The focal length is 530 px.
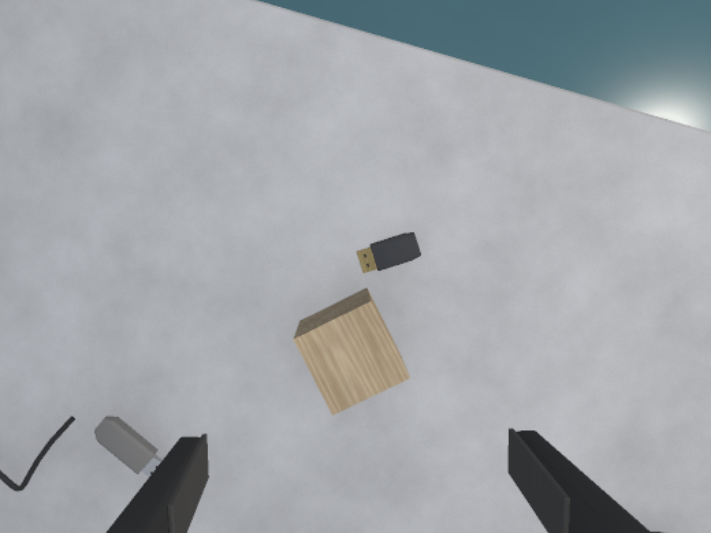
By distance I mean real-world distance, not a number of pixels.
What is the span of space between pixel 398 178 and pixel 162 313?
170 mm

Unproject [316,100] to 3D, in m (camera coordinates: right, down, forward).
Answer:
(-0.024, -0.101, 0.314)

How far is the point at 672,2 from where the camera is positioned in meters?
0.927

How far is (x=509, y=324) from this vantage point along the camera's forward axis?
333mm

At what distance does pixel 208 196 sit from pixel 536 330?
219 millimetres

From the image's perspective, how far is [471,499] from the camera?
0.345m

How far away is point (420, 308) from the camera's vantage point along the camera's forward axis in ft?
1.084

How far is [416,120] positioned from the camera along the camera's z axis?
1.042 feet

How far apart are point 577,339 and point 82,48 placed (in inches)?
13.88

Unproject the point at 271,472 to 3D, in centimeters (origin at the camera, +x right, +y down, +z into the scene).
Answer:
(-5.4, 13.2, 33.9)

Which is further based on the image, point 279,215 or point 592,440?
point 592,440

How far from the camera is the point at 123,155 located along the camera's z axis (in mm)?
314

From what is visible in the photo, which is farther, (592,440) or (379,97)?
(592,440)

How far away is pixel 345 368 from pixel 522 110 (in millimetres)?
186

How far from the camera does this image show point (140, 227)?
319mm

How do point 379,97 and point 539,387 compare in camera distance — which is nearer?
point 379,97

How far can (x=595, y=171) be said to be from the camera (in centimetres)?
32.5
